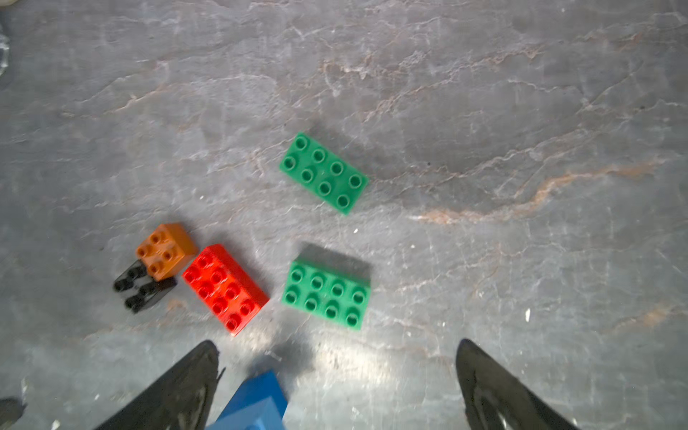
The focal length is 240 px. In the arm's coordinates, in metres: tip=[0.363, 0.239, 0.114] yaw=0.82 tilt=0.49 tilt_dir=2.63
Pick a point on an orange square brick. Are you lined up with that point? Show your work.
Orange square brick: pixel (168, 249)
Going straight down, the gripper lands at: (352, 288)
Gap right in the picture ≈ -0.146 m
Gap up in the picture ≈ 0.024 m
Picture right, in the arm's axes = (cos(yaw), sin(yaw)) = (cos(0.82), sin(0.82)) = (0.682, 0.731)
Picture up, in the arm's axes = (-sin(yaw), cos(yaw)) = (-0.731, 0.682)
Move = gap right × picture right + gap up × picture up = -0.146 × (0.682, 0.731) + 0.024 × (-0.731, 0.682) = (-0.117, -0.090) m
New position = tip + move = (0.363, 0.239) + (-0.117, -0.090) = (0.246, 0.149) m
Length of the move = √((-0.117)² + (-0.090)²) = 0.148 m
Lined up (within 0.02 m)? 0.148 ≥ 0.02, so no
